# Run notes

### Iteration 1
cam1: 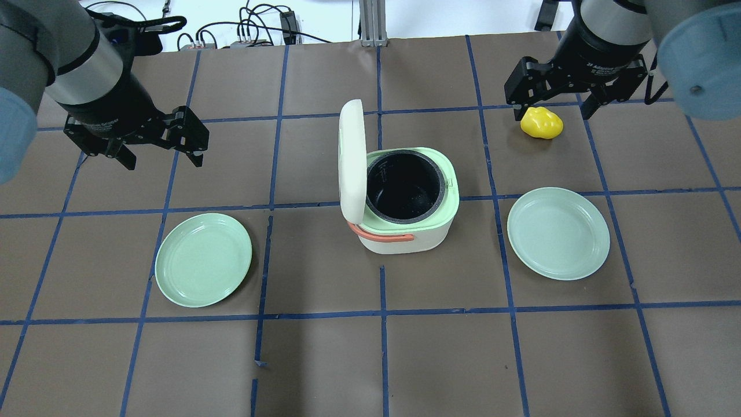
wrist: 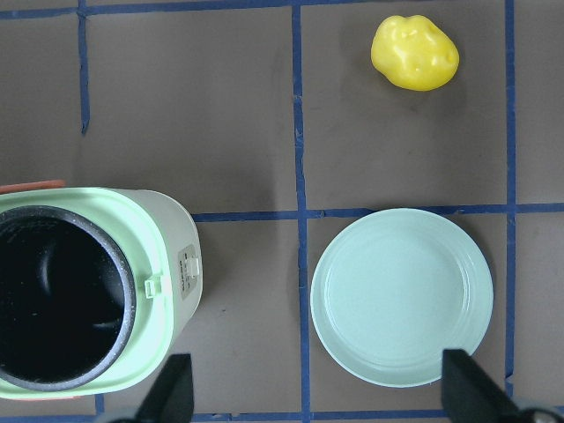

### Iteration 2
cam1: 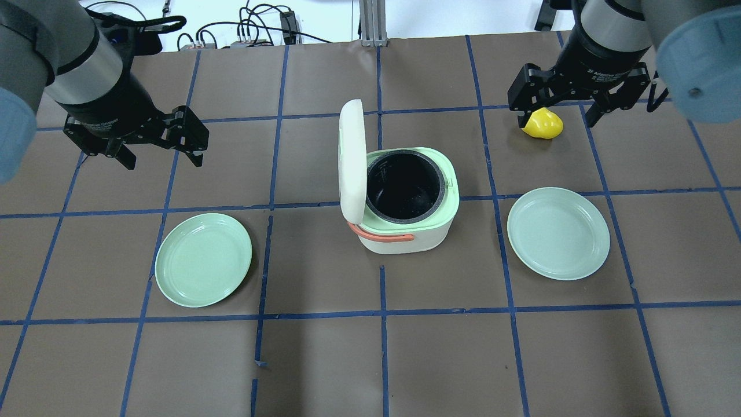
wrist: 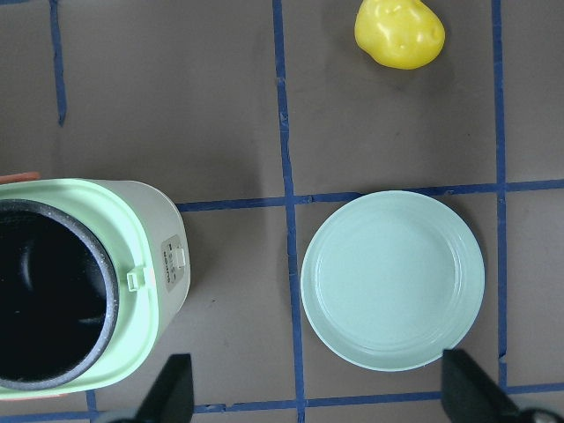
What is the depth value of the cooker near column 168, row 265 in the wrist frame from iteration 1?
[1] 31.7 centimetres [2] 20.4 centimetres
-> 1
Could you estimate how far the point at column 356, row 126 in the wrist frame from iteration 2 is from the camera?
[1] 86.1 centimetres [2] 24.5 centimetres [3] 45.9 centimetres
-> 3
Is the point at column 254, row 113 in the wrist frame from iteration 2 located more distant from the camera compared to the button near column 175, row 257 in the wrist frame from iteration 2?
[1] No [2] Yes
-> 2
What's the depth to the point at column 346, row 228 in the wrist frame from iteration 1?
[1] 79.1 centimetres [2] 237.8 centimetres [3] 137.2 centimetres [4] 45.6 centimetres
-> 4
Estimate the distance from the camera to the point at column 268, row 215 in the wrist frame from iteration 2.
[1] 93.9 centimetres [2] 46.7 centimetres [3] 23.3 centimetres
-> 2
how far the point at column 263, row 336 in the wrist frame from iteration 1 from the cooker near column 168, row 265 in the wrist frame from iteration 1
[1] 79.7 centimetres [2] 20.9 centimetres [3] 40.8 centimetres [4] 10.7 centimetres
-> 2
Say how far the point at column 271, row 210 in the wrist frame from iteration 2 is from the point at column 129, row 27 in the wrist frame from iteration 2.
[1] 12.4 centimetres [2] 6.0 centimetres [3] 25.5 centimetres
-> 3
